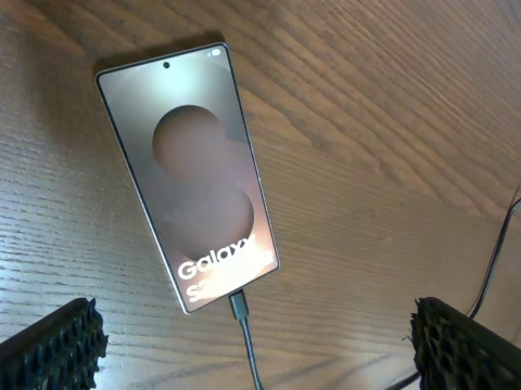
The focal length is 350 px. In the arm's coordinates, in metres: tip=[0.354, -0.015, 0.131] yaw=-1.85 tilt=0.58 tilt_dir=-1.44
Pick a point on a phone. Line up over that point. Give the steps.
Phone: at (169, 93)
Spot straight below the gripper: (135, 203)
Error right in the picture ≈ 0.020 m
Error up in the picture ≈ 0.064 m
Picture right, in the arm's axes = (cos(yaw), sin(yaw)) = (cos(-1.85), sin(-1.85)) = (-0.276, -0.961)
Picture up, in the arm's axes = (-sin(yaw), cos(yaw)) = (0.961, -0.276)
Move = error right · picture right + error up · picture up = 0.020 · (-0.276, -0.961) + 0.064 · (0.961, -0.276) = (0.056, -0.037) m
Target = tip + move = (0.354, -0.015) + (0.056, -0.037) = (0.410, -0.052) m
Length of the move = √(0.056² + (-0.037)²) = 0.067 m
Lined up before the move (within 0.02 m)? 0.067 ≥ 0.02, so no
